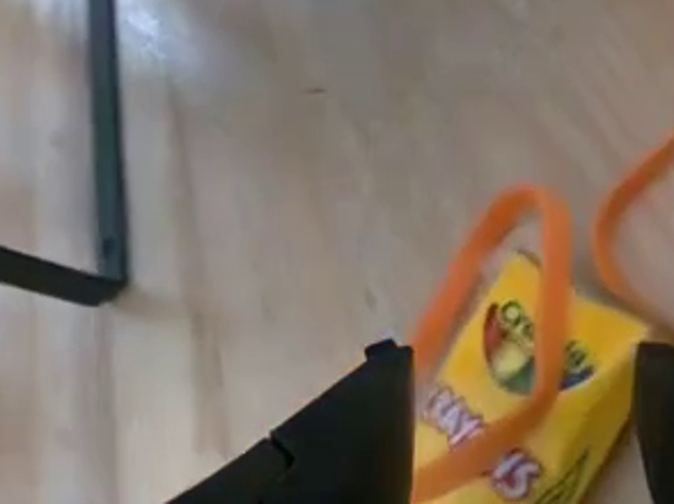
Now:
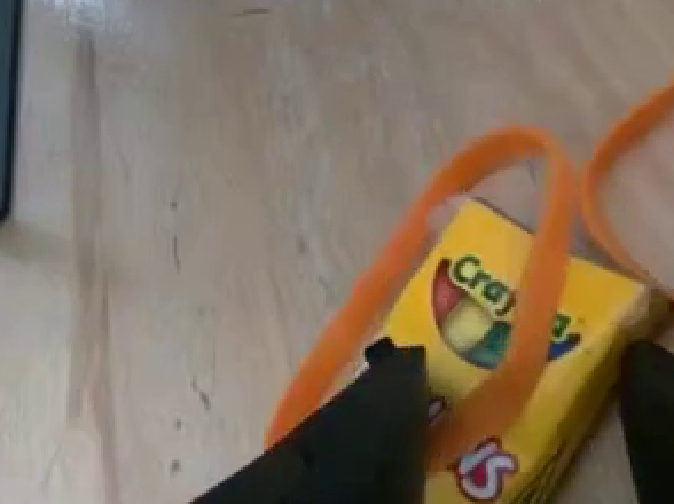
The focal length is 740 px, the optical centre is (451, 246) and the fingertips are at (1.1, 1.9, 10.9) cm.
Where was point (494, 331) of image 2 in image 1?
[528, 363]
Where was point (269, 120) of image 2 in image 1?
[332, 189]
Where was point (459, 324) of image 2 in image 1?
[503, 358]
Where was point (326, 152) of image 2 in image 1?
[381, 215]
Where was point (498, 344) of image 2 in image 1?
[530, 373]
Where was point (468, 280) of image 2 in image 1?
[511, 321]
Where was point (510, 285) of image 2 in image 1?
[537, 322]
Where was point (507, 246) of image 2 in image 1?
[538, 290]
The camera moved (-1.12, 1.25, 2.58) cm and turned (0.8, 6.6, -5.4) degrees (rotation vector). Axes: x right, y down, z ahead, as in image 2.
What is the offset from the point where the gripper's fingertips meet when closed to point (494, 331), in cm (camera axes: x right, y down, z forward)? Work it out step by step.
In image 1: (528, 363)
Lens distortion: small
Without the rotation = (528, 363) rotated by (-0.8, -6.6, 5.4) degrees = (431, 376)
Parallax in x = 431 - 494 = -63 px
Pixels from centre = 431 - 451 = -20 px
Depth = (focal length * move right - pixels from centre * move ahead) / parallax = (740 * (-1.12) - (-20) * 2.58) / (-63) = (-828.8 - (-51.6)) / (-63) = -777.2 / (-63) = 12.3 cm
Right of the camera = (x - centre x) * depth / focal length = (494 - 451) * 12.3 / 740 = 0.7 cm
Down from the camera = (y - centre y) * depth / focal length = (331 - 246) * 12.3 / 740 = 1.4 cm
Offset = (right, down, depth) - fingertips = (0.7, 1.4, 12.3) - (1.1, 1.9, 10.9) = (-0.4, -0.5, 1.4) cm
Would the fingertips close on that exact spot? maybe
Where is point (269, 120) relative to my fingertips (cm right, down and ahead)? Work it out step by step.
In image 1: (332, 189)
Lens distortion: small
Without the rotation = (332, 189) rotated by (-0.8, -6.6, 5.4) degrees = (248, 183)
Parallax in y = 183 - 120 = 63 px
Pixels from centre = 183 - 246 = -63 px
Depth = (focal length * move down - pixels from centre * move ahead) / parallax = (740 * 1.25 - (-63) * 2.58) / 63 = (925 - (-162.54)) / 63 = 1087.54 / 63 = 17.3 cm
Right of the camera = (x - centre x) * depth / focal length = (269 - 451) * 17.3 / 740 = -4.3 cm
Down from the camera = (y - centre y) * depth / focal length = (120 - 246) * 17.3 / 740 = -2.9 cm
Offset = (right, down, depth) - fingertips = (-4.3, -2.9, 17.3) - (1.1, 1.9, 10.9) = (-5.4, -4.8, 6.4) cm
Would the fingertips close on that exact spot? no
